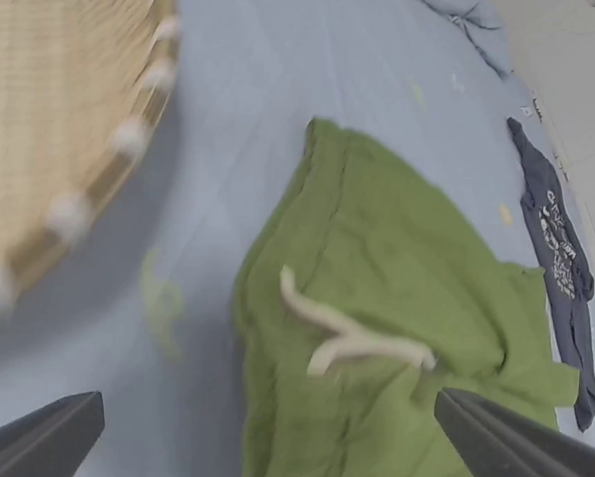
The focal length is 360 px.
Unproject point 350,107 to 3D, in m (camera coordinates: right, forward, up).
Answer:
(0.050, 0.322, 0.120)

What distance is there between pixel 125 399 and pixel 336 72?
0.318 metres

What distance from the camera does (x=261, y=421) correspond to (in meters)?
0.151

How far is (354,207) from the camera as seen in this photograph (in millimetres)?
244

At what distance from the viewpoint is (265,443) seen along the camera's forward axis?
0.484 ft

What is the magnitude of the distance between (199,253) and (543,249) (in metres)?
0.643

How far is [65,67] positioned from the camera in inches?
5.72

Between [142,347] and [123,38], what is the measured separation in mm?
140

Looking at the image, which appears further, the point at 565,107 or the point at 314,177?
the point at 565,107

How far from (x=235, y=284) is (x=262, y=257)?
2.0 centimetres

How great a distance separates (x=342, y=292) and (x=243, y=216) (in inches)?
2.79

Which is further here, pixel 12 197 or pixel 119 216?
pixel 119 216

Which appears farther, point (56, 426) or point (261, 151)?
point (261, 151)

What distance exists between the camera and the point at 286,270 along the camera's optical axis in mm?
186

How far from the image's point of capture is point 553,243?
66.8 centimetres

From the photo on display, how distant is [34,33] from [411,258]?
266 mm

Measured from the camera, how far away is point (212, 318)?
0.584ft

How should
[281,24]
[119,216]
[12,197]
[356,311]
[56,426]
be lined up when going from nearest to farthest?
[56,426], [12,197], [119,216], [356,311], [281,24]

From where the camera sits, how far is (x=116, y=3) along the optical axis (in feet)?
0.460

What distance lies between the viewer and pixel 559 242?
685 mm

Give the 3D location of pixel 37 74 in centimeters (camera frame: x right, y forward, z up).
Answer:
(-12.7, 14.2, 8.1)

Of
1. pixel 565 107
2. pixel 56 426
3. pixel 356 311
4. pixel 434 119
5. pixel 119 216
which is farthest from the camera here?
pixel 565 107

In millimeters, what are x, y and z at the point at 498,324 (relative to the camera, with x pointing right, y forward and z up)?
(156, 260, -66)
